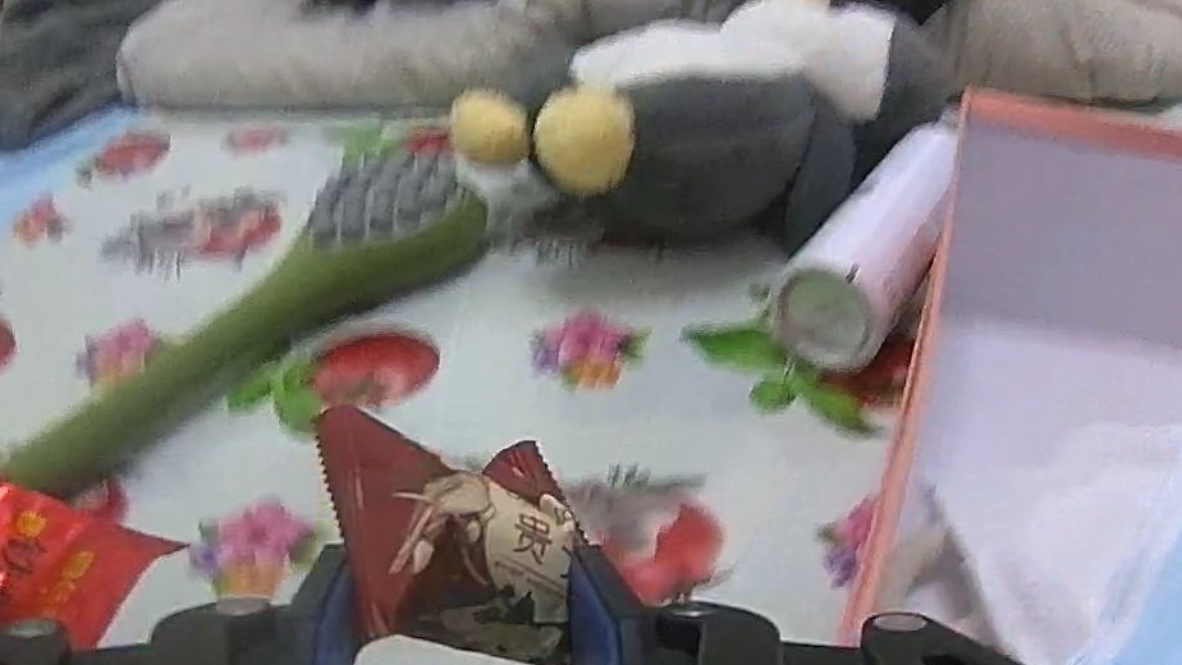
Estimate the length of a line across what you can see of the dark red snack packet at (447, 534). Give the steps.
Physical span ≈ 3.7 cm
Opposite edges: (338, 517), (571, 554)
Apparent span = √((571 - 338)² + (554 - 517)²) = 236 px
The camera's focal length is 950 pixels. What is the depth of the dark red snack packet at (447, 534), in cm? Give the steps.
Depth = focal length · physical span / apparent span = 950 · 3.7 / 236 = 14.9 cm
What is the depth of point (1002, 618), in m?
0.26
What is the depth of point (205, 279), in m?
0.57
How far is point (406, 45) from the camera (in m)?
0.75
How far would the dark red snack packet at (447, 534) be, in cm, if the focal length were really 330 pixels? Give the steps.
Depth = focal length · physical span / apparent span = 330 · 3.7 / 236 = 5.2 cm
